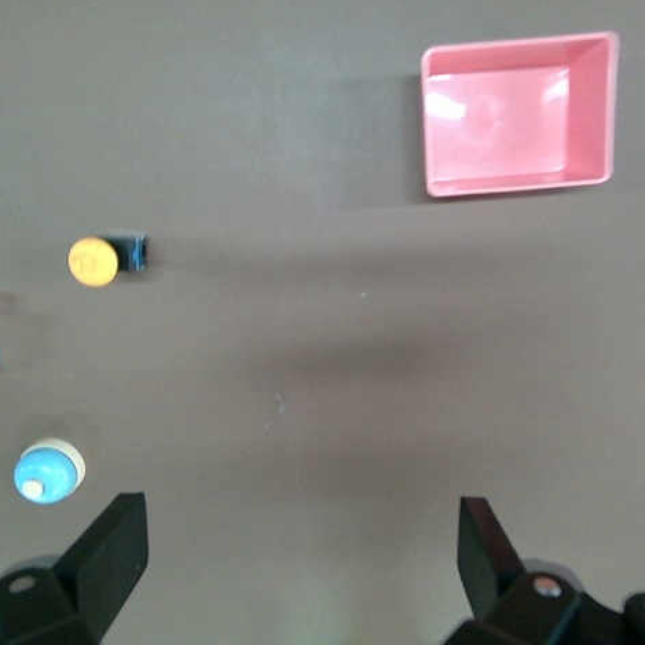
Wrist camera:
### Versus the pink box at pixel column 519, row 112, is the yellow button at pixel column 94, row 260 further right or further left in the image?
Left

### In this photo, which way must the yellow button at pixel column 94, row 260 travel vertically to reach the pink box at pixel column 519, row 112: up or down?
Up

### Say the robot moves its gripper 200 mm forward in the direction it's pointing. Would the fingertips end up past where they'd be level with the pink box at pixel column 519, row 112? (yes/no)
No

